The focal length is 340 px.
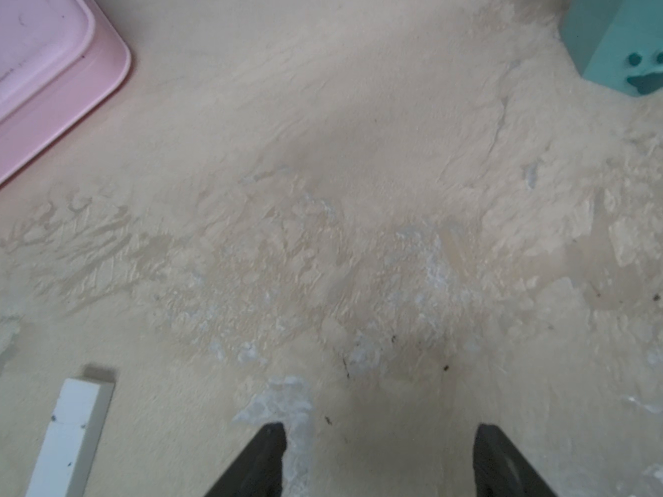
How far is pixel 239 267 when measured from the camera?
0.158 metres

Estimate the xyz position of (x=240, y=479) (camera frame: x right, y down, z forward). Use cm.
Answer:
(-1.9, 4.7, 7.5)

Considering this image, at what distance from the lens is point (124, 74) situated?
0.203 meters

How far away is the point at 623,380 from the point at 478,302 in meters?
0.055

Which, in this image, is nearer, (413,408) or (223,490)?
(223,490)

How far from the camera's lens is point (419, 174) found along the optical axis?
0.476 feet

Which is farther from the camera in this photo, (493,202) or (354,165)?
(354,165)

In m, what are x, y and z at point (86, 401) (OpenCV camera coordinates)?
(-0.099, 0.059, 0.153)

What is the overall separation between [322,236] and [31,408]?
5.82 inches

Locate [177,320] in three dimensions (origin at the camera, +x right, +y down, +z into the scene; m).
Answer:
(-0.067, 0.030, 0.159)

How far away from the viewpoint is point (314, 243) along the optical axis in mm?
150

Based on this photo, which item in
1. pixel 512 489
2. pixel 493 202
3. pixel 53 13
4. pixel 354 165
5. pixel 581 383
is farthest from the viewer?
pixel 53 13

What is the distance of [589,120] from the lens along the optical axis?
130 millimetres

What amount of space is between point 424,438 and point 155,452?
10.9 cm

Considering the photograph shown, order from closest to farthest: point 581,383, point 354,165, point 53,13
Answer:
point 581,383
point 354,165
point 53,13

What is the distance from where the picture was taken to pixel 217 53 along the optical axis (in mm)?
196

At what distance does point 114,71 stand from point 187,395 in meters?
0.162

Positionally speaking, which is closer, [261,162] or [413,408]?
[413,408]

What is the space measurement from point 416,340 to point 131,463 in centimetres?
12.5

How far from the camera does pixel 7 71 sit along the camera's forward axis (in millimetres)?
184

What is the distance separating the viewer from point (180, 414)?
5.81 inches

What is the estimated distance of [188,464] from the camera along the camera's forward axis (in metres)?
0.141

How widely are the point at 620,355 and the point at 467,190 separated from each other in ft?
0.263
